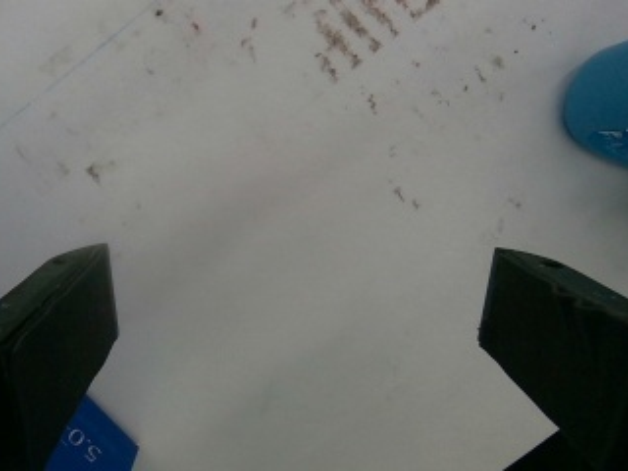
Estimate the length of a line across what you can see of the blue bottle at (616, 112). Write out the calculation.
Actual span ≈ 5.0 cm
Opposite edges: (616, 46), (616, 159)
Apparent span = 159 - 46 = 113 px
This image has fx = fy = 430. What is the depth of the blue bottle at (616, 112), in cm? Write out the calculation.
Distance from the camera = focal length × actual span / apparent span = 430 × 5.0 / 113 = 19.0 cm
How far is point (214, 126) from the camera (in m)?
0.195
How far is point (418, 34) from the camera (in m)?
0.195
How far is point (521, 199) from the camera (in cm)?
21.0
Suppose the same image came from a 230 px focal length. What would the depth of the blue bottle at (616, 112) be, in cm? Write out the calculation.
Distance from the camera = focal length × actual span / apparent span = 230 × 5.0 / 113 = 10.2 cm
